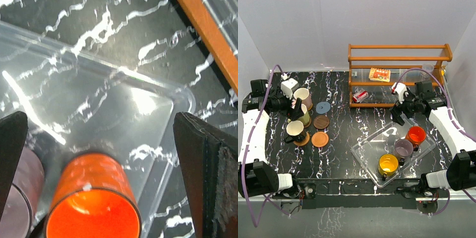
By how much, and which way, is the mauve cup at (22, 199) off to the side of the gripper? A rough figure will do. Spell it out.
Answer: Left three inches
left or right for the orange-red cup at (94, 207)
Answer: Left
